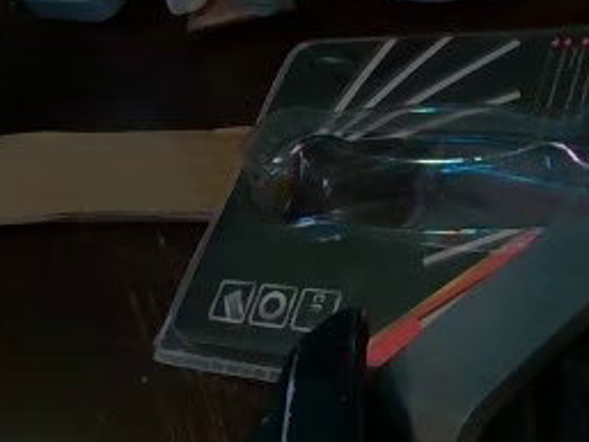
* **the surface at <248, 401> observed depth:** 0.221 m
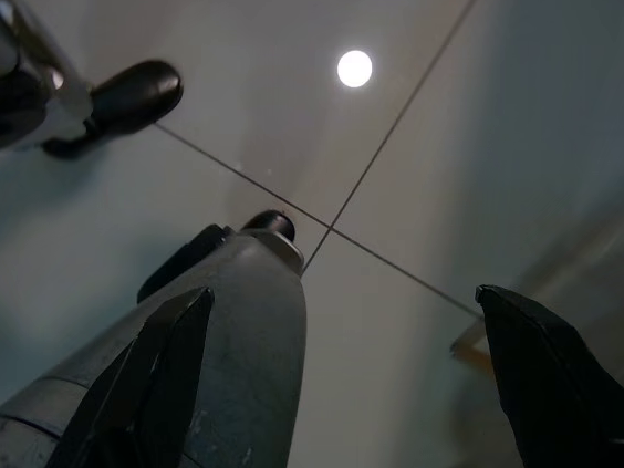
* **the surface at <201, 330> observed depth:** 0.109 m
